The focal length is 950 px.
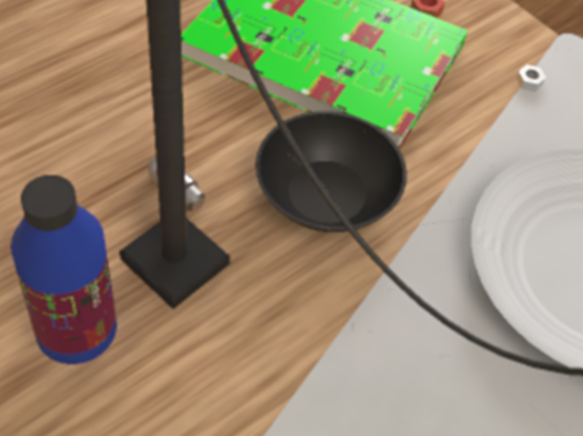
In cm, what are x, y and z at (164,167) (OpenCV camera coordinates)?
(-7.7, -3.1, 57.2)

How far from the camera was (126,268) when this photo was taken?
26.46 inches

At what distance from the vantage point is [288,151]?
2.384ft

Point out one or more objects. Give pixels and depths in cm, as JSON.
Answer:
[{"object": "bowl", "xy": [342, 167], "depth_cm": 73.5}, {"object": "bottle", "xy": [63, 272], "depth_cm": 54.2}, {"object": "book", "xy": [325, 44], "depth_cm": 79.1}]

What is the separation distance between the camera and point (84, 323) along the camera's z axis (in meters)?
0.59

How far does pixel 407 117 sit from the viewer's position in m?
0.75

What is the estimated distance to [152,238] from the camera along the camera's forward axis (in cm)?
66.7

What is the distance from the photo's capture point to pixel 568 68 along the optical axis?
2.682 feet

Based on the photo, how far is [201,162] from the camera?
73.3 centimetres

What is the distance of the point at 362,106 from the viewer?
0.75m

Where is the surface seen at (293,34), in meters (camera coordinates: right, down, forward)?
(0.001, -0.156, 0.796)

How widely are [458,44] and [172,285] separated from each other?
1.094 feet
